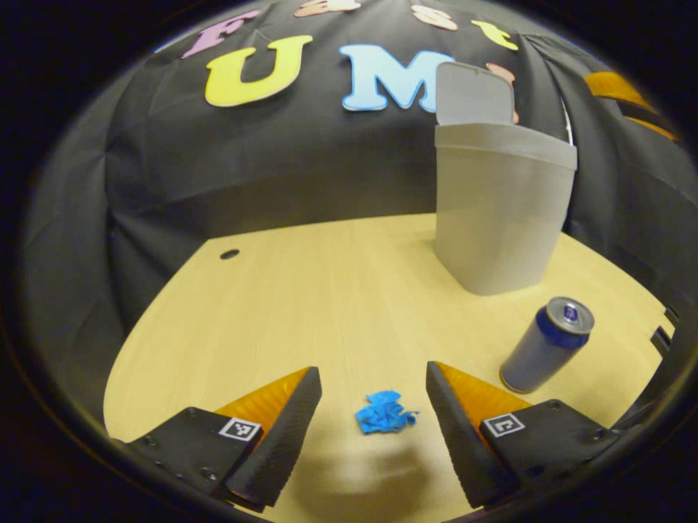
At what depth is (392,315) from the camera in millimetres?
323

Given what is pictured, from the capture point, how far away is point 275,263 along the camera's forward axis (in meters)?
0.507

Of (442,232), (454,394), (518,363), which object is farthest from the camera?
(442,232)

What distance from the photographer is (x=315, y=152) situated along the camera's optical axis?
2.001 feet

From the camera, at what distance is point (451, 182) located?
347mm

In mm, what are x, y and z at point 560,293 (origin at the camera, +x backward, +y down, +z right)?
(-303, 65, 401)

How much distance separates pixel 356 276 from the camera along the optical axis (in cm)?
43.0

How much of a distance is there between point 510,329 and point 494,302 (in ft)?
0.220

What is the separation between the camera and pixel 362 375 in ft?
0.762

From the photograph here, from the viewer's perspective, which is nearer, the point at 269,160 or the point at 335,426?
the point at 335,426

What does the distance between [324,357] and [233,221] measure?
0.613 m

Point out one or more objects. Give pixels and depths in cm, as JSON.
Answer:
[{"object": "light wooden table", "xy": [312, 290], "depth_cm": 40.0}, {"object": "grey garbage bin", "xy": [501, 211], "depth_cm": 25.8}, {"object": "small blue crumpled paper", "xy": [383, 413], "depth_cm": 17.7}, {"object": "pop can", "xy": [547, 344], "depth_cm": 13.3}]

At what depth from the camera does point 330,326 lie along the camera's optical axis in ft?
1.027

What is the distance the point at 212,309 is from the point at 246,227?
1.357 feet

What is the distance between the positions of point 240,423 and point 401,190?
0.745 meters

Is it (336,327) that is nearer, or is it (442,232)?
(336,327)

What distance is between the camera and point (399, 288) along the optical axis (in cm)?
38.3

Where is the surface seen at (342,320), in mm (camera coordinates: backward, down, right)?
(-323, 96, -10)
